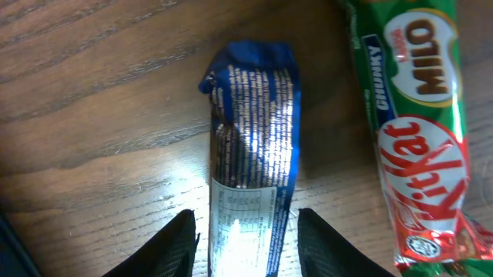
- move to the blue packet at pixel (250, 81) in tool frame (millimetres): 2 to the right, then 56 up, then 1 back
